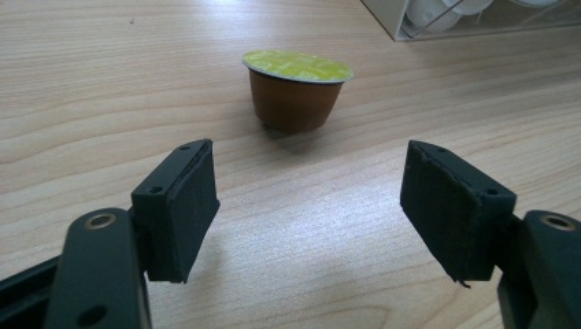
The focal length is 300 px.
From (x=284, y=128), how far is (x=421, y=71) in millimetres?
126

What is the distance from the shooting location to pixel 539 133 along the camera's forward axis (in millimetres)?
193

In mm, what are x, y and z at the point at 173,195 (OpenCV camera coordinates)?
(-28, 7, 70)

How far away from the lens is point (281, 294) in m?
0.116

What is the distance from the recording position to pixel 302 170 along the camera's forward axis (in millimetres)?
150

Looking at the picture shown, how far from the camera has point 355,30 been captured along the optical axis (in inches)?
8.97

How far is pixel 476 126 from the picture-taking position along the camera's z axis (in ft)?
0.615

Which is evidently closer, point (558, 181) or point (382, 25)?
point (558, 181)

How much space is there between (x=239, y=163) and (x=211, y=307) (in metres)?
0.065

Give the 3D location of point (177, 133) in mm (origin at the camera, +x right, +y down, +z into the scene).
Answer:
(-57, -15, 151)

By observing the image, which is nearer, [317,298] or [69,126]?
[317,298]

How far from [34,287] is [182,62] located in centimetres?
14.8

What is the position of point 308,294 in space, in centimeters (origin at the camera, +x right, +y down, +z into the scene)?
(0.8, 5.2, 11.8)

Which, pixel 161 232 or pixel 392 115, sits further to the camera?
pixel 392 115

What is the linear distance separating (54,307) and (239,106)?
0.132m

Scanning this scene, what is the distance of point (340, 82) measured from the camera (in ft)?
0.425

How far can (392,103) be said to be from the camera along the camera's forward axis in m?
0.188

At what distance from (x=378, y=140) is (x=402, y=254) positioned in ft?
0.213

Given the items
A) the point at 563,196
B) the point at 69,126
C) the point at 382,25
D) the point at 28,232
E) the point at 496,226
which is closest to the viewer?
the point at 496,226

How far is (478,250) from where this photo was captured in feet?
0.239

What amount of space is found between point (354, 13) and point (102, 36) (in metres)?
0.185

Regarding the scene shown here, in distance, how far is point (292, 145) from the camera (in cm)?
15.8

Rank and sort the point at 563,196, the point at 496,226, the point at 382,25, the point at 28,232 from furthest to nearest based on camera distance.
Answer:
the point at 382,25, the point at 563,196, the point at 28,232, the point at 496,226
